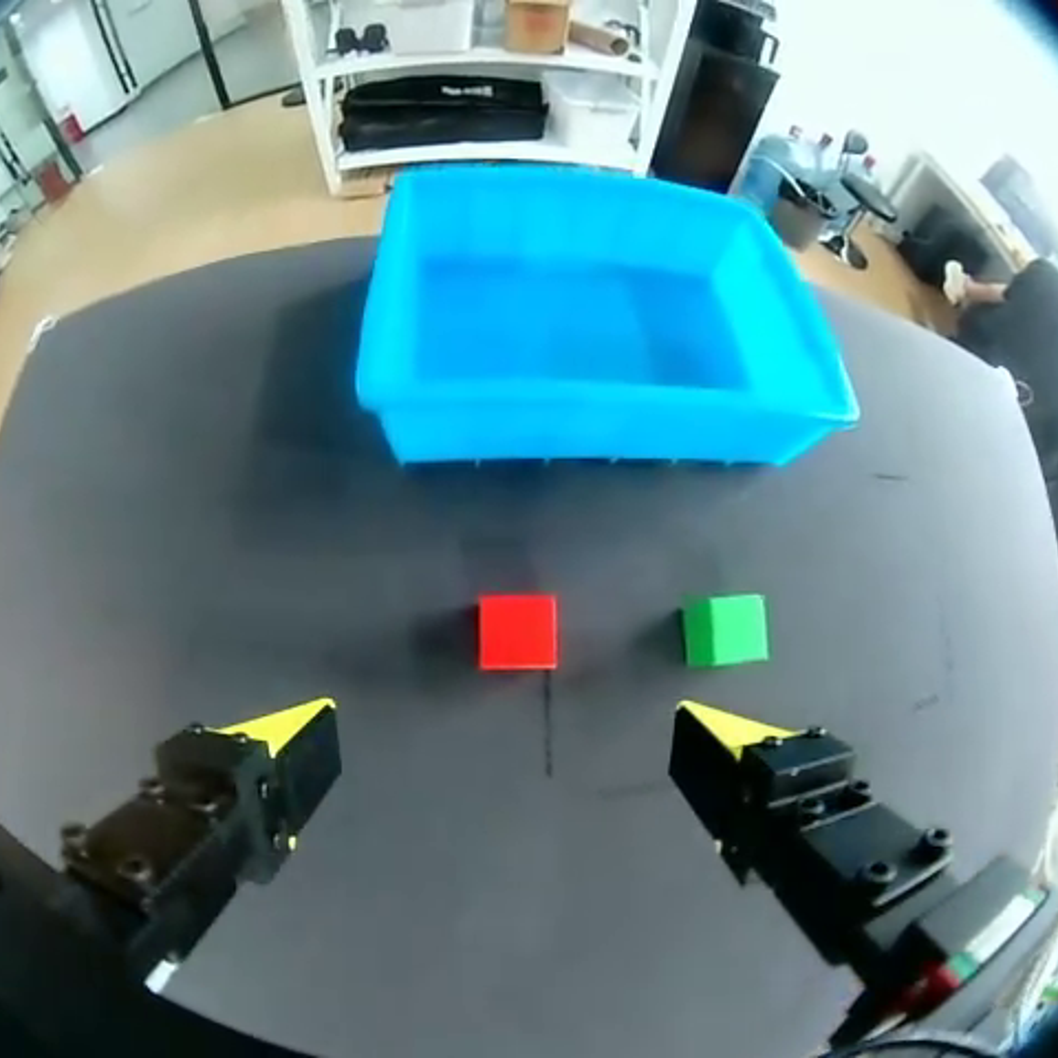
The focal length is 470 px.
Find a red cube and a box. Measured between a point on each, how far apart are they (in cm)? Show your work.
Red cube: pixel (519, 631), depth: about 18.1 cm
Box: pixel (594, 417), depth: about 18.5 cm
Difference in the image plane: about 9.2 cm
Depth difference = 18.5 - 18.1 = 0.4 cm
Total distance = sqrt(difference in the image plane^2 + depth difference^2) = sqrt(9.2^2 + 0.4^2) = 9.2 cm
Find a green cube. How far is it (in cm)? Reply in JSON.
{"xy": [726, 631], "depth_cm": 18.1}
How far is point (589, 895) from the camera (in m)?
0.174
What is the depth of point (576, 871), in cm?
17.7
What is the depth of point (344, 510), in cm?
22.0
